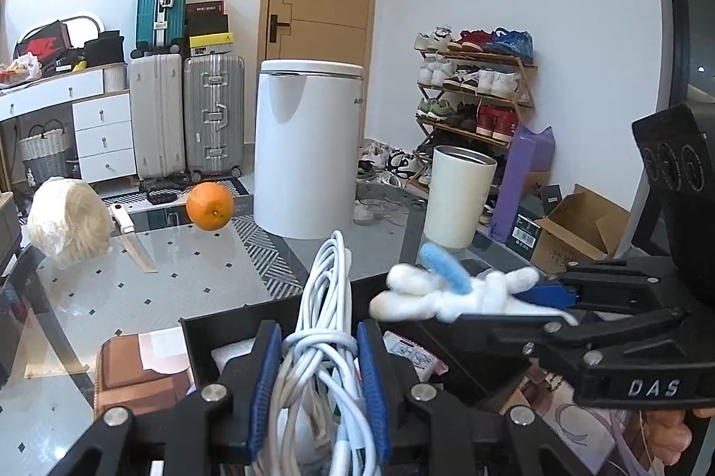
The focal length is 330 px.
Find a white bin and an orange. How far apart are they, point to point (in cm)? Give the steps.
White bin: at (309, 103), depth ≈ 34.7 cm
Orange: at (210, 203), depth ≈ 39.4 cm
Gap across the image ≈ 16.4 cm
Depth gap = 39.4 − 34.7 = 4.7 cm
Straight-line distance = √(gap across the image² + depth gap²) = √(16.4² + 4.7²) = 17.1 cm
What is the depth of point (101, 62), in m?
1.27
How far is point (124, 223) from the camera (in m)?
0.41
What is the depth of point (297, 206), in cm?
41.0
